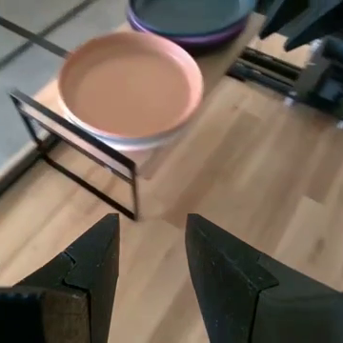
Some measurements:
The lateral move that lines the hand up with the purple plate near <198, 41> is 88 mm right.
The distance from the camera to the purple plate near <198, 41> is 437 mm.
